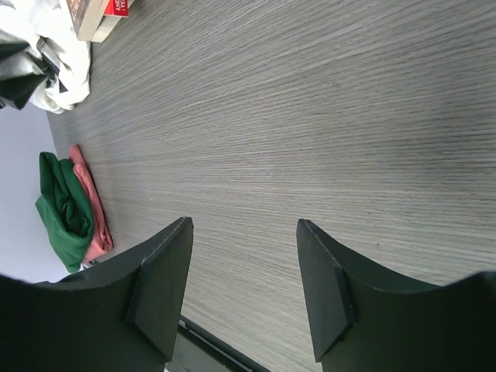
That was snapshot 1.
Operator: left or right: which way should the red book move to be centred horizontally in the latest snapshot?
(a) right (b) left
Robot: a
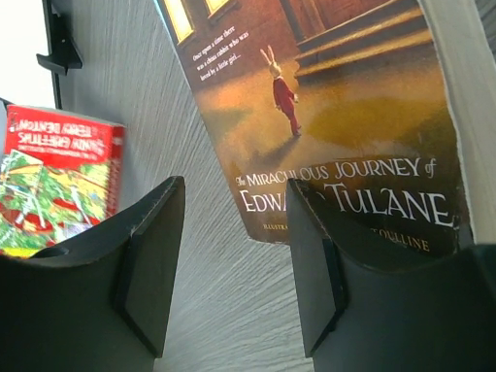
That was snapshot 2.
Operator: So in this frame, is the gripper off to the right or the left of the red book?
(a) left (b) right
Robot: b
